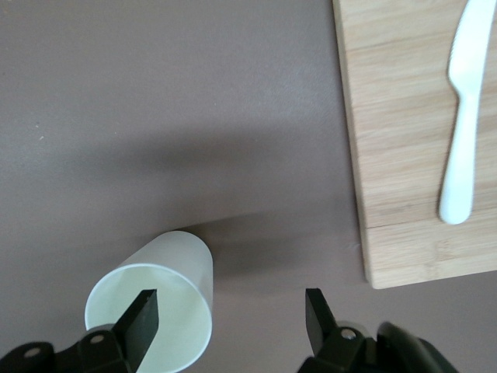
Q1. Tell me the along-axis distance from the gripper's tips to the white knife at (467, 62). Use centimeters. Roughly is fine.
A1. Roughly 5 centimeters.

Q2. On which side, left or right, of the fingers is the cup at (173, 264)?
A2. It's left for the cup at (173, 264).

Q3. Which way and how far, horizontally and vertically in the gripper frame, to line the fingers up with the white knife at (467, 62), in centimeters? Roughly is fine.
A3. You'd move 16 centimeters right and 14 centimeters up.

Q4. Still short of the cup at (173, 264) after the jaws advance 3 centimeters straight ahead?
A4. No.

